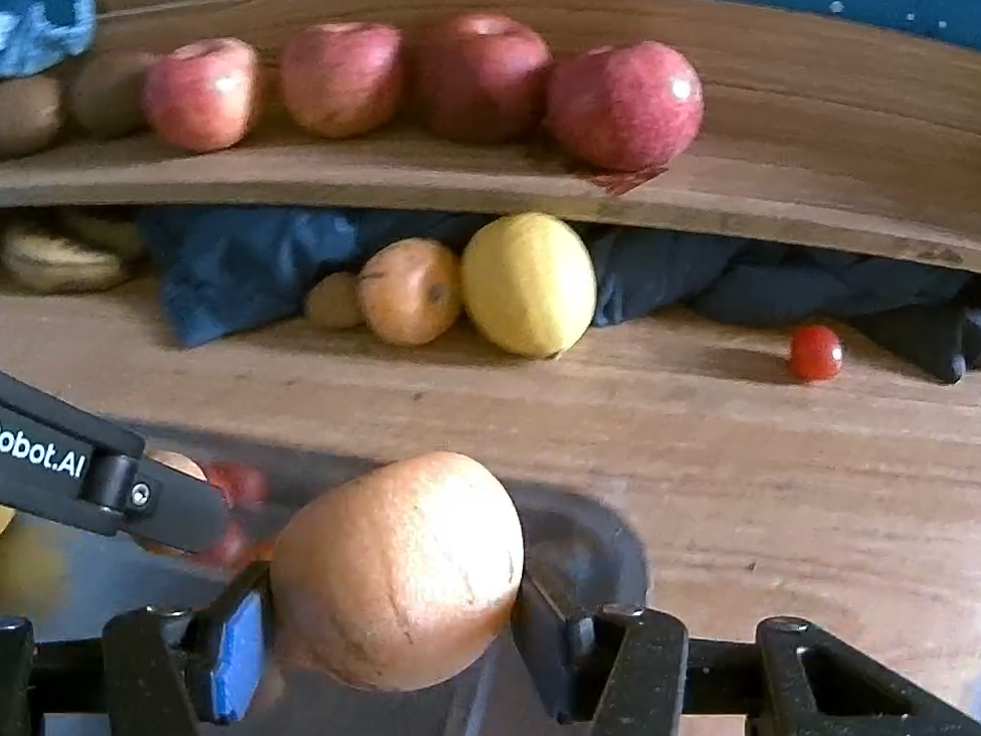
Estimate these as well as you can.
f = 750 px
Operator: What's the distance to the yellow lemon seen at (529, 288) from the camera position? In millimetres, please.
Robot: Approximately 297 mm.
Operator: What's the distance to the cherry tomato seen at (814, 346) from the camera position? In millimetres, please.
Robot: Approximately 293 mm.
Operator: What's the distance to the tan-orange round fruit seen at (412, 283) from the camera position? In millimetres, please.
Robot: Approximately 316 mm.
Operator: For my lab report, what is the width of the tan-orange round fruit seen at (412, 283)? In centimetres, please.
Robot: roughly 4.4 cm
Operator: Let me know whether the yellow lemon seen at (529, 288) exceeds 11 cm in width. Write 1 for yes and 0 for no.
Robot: 0
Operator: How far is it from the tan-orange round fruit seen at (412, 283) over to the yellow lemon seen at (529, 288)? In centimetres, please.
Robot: roughly 5.0 cm
